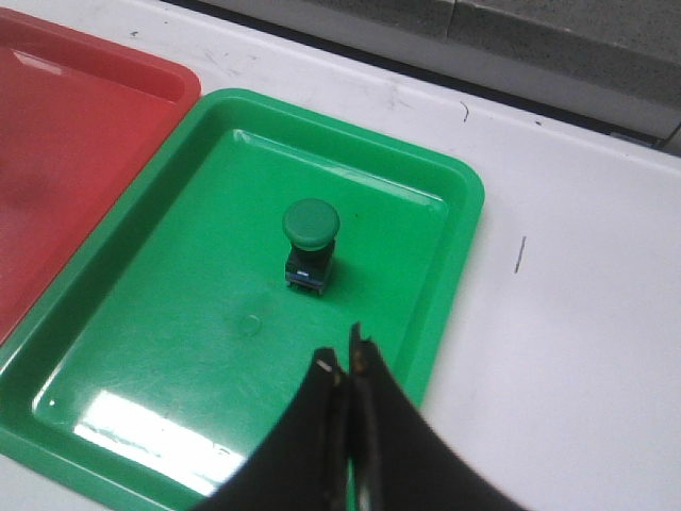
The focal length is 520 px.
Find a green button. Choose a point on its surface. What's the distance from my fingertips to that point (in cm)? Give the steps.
Where the fingertips would meet: at (350, 386), depth ≈ 11.7 cm
Green button: at (311, 218), depth ≈ 34.1 cm
Ahead = object depth - fingertip depth = 34.1 - 11.7 = 22.4 cm
Right of the fingertips ≈ -2.0 cm
Down from the fingertips ≈ -4.8 cm
Distance = √(ahead² + right² + down²) = √(22.4² + (-2.0)² + (-4.8)²) = 23.0 cm
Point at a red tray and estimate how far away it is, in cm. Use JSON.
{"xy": [90, 105], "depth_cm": 48.7}
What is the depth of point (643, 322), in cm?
40.5
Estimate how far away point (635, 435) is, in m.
0.358
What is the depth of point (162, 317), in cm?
38.2
